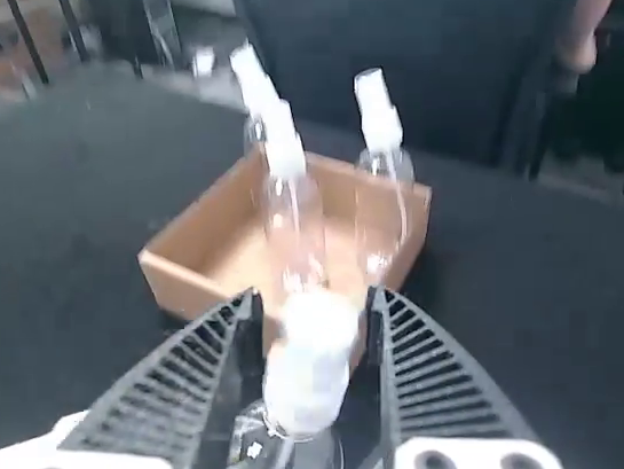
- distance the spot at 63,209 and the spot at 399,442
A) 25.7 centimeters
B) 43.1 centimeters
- B) 43.1 centimeters
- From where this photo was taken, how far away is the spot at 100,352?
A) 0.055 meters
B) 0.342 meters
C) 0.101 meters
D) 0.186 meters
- B) 0.342 meters
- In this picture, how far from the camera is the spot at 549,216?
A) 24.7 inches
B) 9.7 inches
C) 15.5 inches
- C) 15.5 inches
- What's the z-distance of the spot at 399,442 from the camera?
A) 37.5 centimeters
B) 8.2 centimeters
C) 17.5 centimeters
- B) 8.2 centimeters
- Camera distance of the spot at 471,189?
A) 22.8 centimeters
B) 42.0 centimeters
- B) 42.0 centimeters
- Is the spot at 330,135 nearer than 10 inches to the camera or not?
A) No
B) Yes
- A) No
